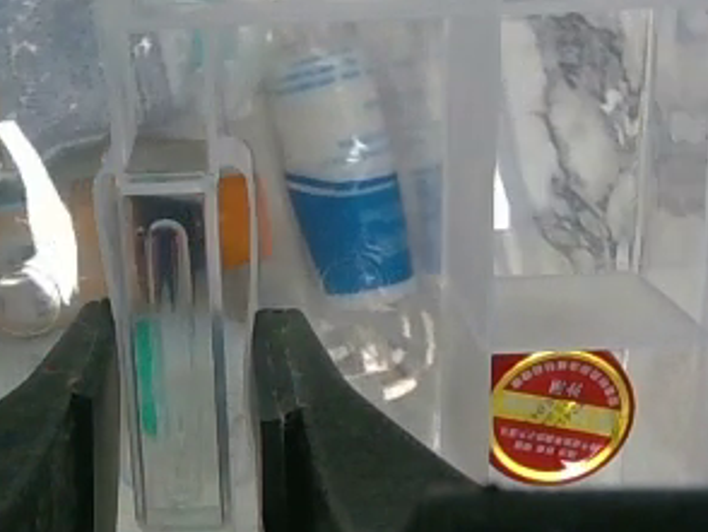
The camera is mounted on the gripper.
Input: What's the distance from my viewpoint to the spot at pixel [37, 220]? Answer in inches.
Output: Depth: 11.7 inches.
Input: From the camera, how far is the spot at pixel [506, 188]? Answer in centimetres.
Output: I'd say 33.4 centimetres.
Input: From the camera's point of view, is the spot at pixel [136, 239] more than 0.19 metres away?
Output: no
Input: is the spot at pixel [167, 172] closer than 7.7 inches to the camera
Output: yes
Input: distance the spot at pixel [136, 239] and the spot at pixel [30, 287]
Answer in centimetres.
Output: Close to 16.7 centimetres.
